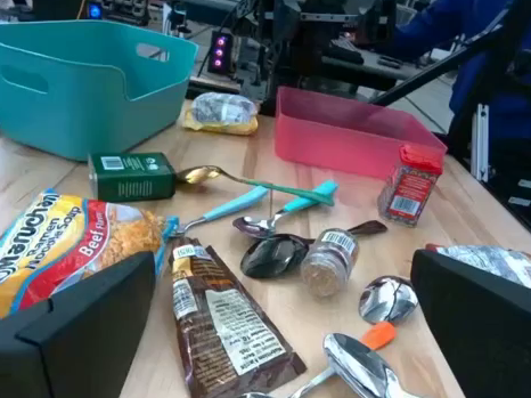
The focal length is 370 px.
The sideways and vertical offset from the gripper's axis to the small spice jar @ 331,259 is 0.05 metres right and 0.09 metres down.
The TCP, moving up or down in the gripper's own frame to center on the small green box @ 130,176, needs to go 0.05 metres down.
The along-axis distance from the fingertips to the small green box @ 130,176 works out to 0.26 metres.
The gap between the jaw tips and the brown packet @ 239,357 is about 0.16 metres.
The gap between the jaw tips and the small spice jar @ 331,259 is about 0.21 metres.
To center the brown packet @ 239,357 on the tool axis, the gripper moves 0.02 metres left and 0.13 metres down.
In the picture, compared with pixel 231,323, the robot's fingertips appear higher.
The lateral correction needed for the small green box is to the left.
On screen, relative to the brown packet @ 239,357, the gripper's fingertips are higher.
